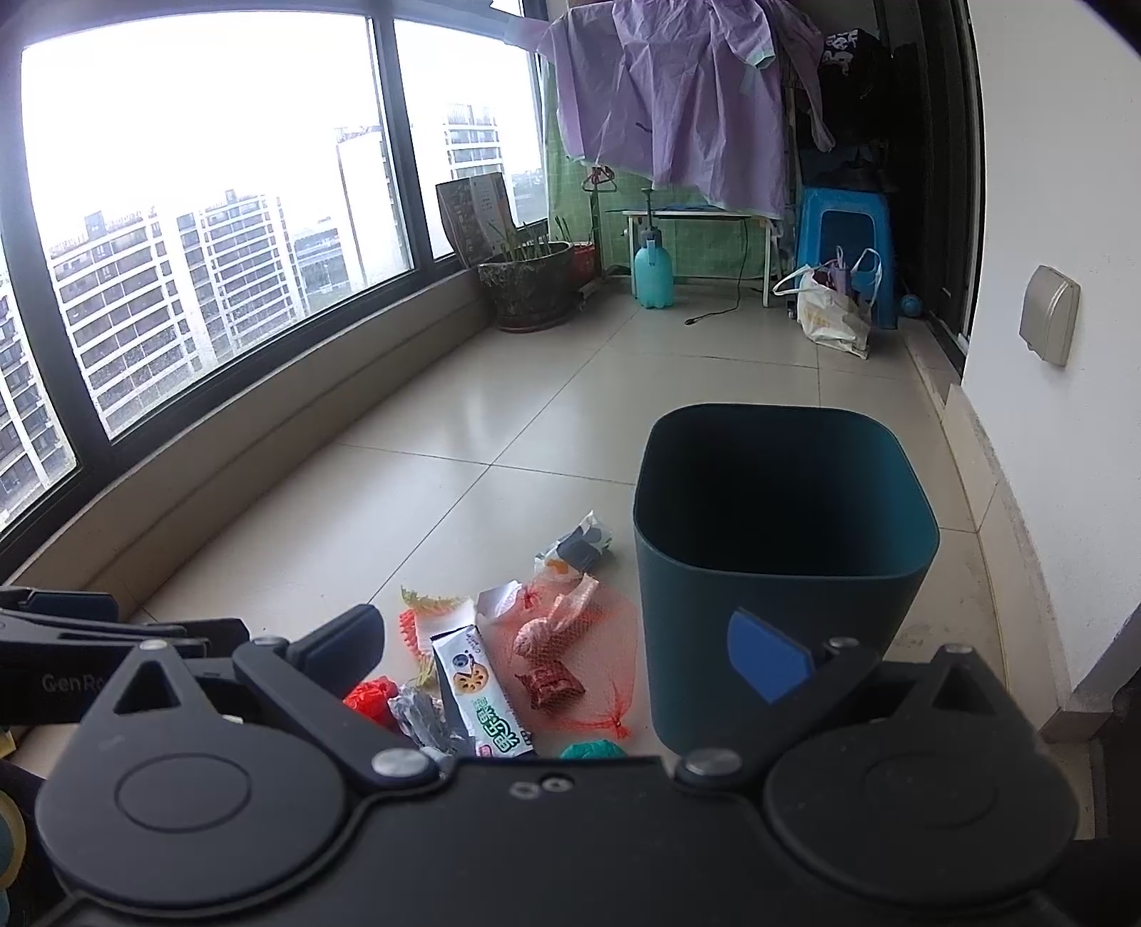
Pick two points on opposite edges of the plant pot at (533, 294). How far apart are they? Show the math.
True size ≈ 26.5 cm
Edge pixels: (491, 299), (570, 280)
Size in the image = √((570 − 491)² + (299 − 280)²) = 81 px
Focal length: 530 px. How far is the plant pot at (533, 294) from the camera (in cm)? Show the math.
Depth = focal length × true size ÷ size in the image = 530 × 26.5 ÷ 81 = 173.4 cm
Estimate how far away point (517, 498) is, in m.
0.906
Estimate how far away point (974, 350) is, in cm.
75.5
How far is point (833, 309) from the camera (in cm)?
121.2
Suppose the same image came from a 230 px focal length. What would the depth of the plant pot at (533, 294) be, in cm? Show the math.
Depth = focal length × true size ÷ size in the image = 230 × 26.5 ÷ 81 = 75.2 cm
